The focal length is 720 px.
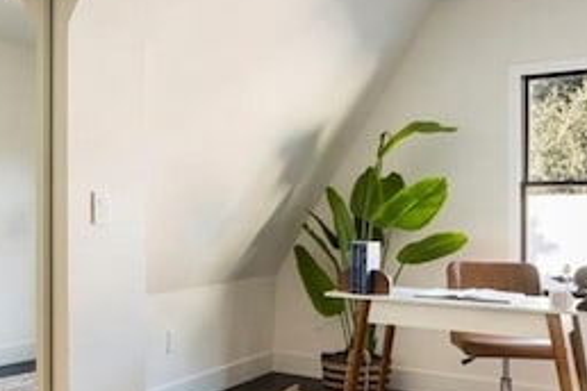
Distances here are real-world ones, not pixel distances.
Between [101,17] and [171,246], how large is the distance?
1.69 m

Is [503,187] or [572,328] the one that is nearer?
[572,328]

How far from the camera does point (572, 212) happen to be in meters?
4.58

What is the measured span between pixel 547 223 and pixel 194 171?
2.24 m

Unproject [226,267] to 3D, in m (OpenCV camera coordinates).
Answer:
(-0.46, 0.48, 4.76)

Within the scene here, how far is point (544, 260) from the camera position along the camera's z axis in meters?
4.63

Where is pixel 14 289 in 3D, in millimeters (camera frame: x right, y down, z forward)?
(-1161, 393, 2870)

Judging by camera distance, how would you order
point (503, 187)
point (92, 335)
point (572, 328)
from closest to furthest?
point (92, 335) < point (572, 328) < point (503, 187)

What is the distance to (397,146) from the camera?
4.97 m

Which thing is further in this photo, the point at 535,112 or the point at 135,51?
the point at 535,112

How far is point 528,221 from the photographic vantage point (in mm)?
4676

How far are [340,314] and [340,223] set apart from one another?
76 cm

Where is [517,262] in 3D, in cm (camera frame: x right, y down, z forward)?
(130, 41, 449)

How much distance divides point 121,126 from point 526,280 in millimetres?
2457

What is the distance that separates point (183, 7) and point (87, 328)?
4.52ft

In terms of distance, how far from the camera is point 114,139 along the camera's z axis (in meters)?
2.75

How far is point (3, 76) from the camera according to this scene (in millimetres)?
2909

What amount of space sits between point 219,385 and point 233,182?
1.51m

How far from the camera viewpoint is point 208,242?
4307 mm

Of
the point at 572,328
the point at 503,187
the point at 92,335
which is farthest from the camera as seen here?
the point at 503,187

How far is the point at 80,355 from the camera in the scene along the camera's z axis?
2.58 m

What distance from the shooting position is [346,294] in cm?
367

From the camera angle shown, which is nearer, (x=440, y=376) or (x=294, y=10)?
(x=294, y=10)
